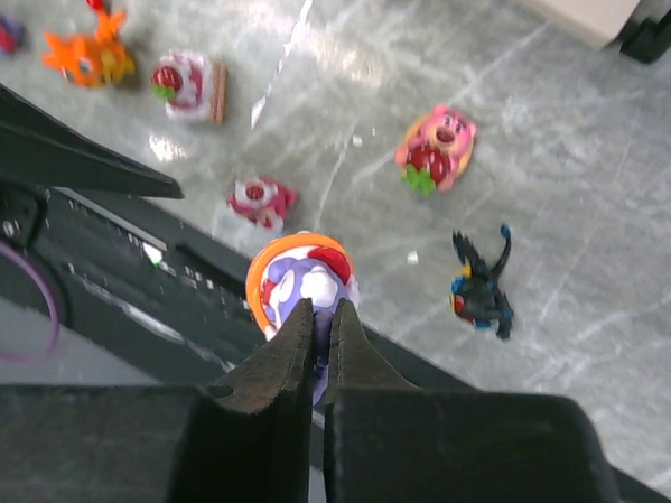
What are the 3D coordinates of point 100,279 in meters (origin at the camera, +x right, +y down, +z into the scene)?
(-0.223, 0.027, 0.418)

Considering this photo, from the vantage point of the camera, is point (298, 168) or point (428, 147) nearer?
point (428, 147)

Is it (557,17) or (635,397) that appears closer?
(557,17)

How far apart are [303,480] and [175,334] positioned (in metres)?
0.357

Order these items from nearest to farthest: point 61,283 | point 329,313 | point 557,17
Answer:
point 329,313 → point 557,17 → point 61,283

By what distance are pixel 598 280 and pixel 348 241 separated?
0.671ft

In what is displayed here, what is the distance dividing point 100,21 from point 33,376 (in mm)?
352

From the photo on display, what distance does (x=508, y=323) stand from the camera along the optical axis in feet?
1.140

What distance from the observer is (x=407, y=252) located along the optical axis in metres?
0.370

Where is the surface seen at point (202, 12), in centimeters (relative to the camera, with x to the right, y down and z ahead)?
(-10.9, -19.5, 36.1)

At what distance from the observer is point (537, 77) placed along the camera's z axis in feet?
1.081

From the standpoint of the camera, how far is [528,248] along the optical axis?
35.3 centimetres

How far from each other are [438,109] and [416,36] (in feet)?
0.215

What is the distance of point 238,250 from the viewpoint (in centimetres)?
39.4

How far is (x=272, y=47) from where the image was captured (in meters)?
0.357

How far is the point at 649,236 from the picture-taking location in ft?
1.105

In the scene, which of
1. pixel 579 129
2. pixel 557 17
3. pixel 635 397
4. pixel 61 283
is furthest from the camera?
pixel 61 283

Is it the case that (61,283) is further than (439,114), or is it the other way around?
(61,283)

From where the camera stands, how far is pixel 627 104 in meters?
0.323

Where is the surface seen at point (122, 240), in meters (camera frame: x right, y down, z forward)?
(-0.197, -0.010, 0.410)

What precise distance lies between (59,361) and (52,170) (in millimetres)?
354

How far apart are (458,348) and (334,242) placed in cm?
23.2

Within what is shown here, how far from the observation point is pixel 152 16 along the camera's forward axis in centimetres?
36.8
